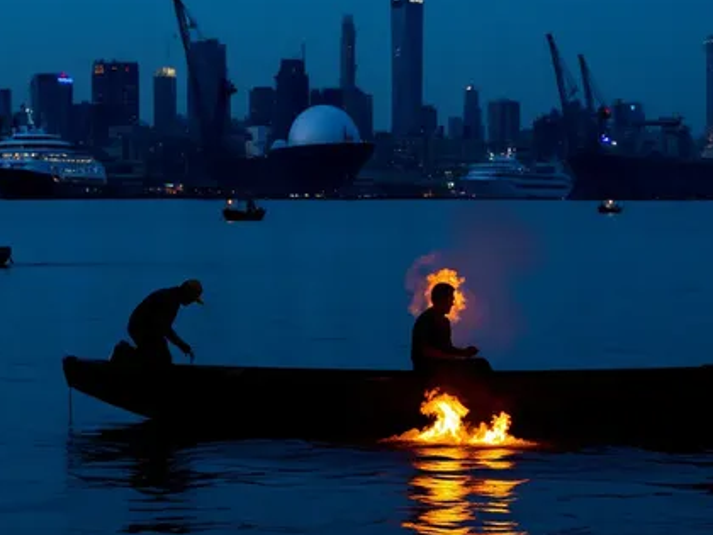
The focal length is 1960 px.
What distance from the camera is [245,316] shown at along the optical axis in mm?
61630

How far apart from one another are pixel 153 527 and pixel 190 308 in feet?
148

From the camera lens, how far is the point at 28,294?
235 feet

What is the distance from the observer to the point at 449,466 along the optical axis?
977 inches

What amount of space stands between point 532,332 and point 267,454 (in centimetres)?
2822

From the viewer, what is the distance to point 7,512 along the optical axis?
21898 millimetres

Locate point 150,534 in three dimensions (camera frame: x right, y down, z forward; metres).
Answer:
(-2.12, 2.74, 20.27)

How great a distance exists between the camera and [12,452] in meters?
27.2

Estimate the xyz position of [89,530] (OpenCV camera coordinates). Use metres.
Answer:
(-2.78, 2.74, 20.54)

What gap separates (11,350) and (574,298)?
99.7 ft

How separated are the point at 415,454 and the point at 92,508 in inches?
209

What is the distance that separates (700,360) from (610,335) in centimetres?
836

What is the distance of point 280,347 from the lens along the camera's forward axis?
49.2 meters

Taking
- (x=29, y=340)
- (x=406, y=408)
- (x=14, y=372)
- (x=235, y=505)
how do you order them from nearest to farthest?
(x=235, y=505) → (x=406, y=408) → (x=14, y=372) → (x=29, y=340)

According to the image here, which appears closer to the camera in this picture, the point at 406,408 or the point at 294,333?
the point at 406,408

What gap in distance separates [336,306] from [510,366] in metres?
23.2

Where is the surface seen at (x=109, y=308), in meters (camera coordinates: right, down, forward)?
(-8.09, 1.34, 64.63)

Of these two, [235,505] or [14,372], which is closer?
[235,505]

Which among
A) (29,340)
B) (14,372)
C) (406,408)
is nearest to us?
(406,408)

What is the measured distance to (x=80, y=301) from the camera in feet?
224

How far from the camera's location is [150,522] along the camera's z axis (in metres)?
21.0

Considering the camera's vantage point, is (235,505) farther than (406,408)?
No

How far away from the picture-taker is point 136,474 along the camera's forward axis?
24590 millimetres
